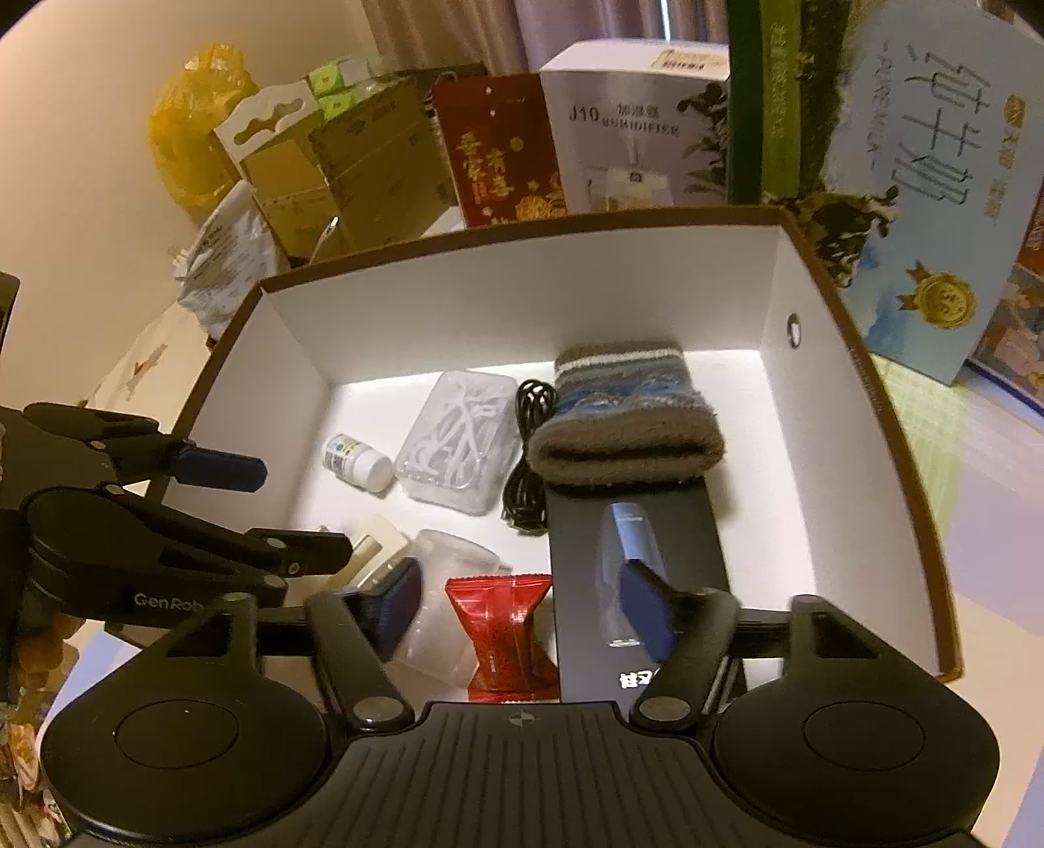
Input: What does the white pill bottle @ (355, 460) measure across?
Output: 2.9 centimetres
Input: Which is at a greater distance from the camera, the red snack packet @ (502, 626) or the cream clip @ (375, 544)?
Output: the cream clip
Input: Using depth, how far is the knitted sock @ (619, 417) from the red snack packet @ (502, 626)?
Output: 11.0 centimetres
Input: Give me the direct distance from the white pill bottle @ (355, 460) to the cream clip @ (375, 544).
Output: 6.4 centimetres
